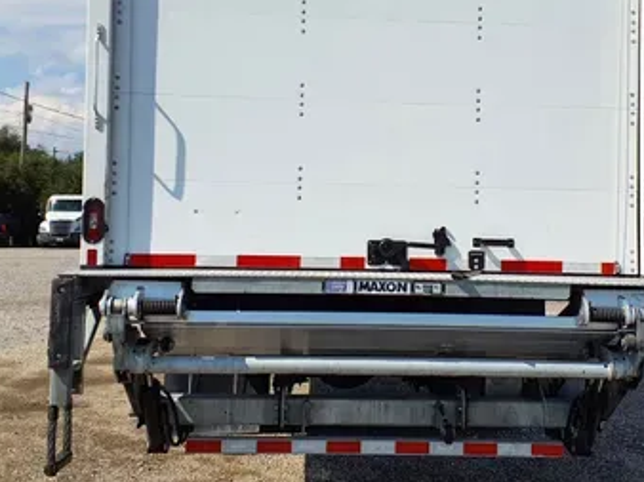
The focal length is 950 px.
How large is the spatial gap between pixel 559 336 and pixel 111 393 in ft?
17.2

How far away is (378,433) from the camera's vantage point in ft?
15.4

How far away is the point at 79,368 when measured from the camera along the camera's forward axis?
14.9 ft

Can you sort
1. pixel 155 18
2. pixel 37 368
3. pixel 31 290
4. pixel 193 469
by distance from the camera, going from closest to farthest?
1. pixel 155 18
2. pixel 193 469
3. pixel 37 368
4. pixel 31 290

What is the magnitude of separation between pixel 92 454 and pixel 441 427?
3018mm

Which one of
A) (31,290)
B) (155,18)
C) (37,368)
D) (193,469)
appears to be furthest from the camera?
(31,290)

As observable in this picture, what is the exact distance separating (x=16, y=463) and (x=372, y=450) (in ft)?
9.86

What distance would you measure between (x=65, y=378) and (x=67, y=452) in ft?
1.39

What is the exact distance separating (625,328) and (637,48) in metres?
1.38

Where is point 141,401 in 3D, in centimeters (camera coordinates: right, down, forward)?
(-87, 77, 474)

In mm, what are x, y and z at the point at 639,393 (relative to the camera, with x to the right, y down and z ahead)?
(3034, 1455, 9038)

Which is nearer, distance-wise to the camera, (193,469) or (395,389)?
(395,389)

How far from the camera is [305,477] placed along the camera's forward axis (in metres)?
6.17

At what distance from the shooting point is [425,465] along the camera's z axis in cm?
637

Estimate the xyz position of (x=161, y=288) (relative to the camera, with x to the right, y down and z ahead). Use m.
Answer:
(-0.73, 0.21, 4.40)

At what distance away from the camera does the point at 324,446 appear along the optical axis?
180 inches

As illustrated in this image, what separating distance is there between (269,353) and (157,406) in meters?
0.69

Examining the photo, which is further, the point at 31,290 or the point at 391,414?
the point at 31,290

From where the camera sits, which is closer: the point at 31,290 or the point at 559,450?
the point at 559,450

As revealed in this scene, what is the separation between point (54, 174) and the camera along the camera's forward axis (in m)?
53.5

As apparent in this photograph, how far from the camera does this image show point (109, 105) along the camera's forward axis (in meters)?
4.51

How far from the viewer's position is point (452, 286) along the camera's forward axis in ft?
14.6

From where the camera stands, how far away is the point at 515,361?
4557 millimetres
